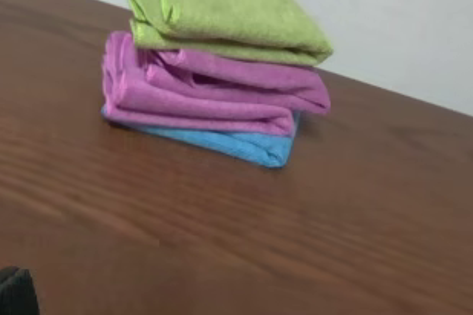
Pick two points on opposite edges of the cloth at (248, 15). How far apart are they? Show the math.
Actual size ≈ 15.2 cm
Endpoints: (130, 4), (314, 22)
Size in the image = sqrt((314 - 130)^2 + (22 - 4)^2) = 185 px
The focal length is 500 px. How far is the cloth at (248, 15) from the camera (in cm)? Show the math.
Depth = focal length * actual size / size in the image = 500 * 15.2 / 185 = 41.1 cm
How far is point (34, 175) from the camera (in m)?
0.329
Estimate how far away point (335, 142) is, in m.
0.482
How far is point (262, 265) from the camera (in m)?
0.323
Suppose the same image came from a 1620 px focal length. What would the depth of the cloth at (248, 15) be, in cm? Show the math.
Depth = focal length * actual size / size in the image = 1620 * 15.2 / 185 = 133.1 cm
